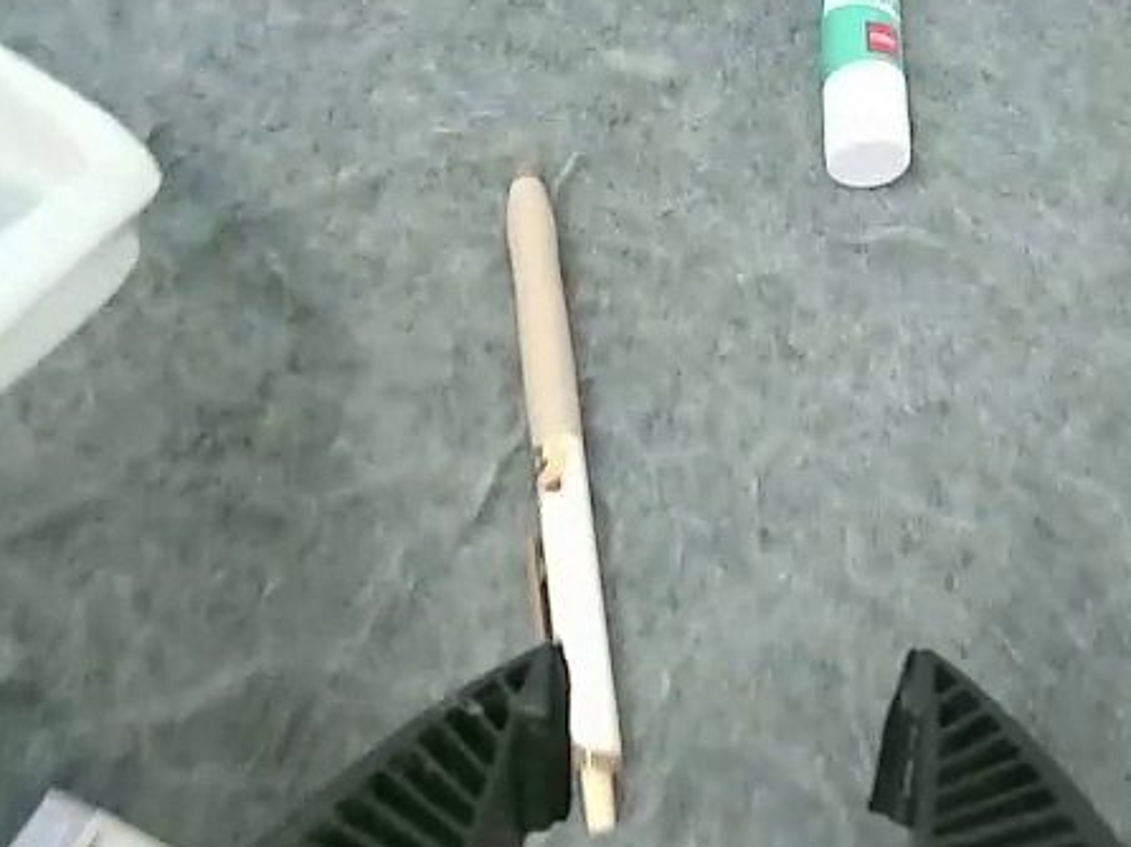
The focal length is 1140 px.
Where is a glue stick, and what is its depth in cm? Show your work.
Position in the image: (863, 51)
Edges: (823, 38), (902, 36)
Span in pixels = √((902 - 823)² + (38 - 36)²) = 79 px
Real span ≈ 1.9 cm
Distance = focal length · real span / span in pixels = 1140 · 1.9 / 79 = 27.4 cm
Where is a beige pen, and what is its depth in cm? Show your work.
Position in the image: (531, 224)
Edges: (521, 176), (603, 830)
Span in pixels = √((603 - 521)² + (830 - 176)²) = 659 px
Real span ≈ 14.4 cm
Distance = focal length · real span / span in pixels = 1140 · 14.4 / 659 = 24.9 cm
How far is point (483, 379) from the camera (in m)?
0.25
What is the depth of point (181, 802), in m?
0.21
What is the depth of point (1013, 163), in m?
0.29
